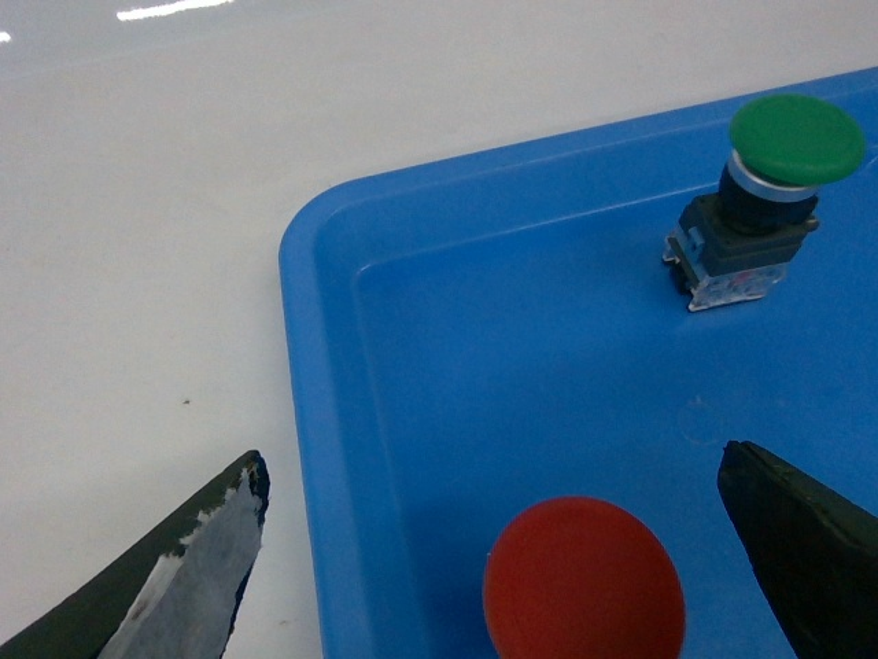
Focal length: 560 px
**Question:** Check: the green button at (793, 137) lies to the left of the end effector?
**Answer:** no

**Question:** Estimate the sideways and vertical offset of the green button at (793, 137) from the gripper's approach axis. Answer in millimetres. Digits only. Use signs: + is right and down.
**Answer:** [95, -39]

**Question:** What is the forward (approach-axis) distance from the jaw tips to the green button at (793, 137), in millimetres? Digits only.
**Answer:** 101

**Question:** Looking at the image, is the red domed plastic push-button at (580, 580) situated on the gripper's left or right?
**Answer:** right

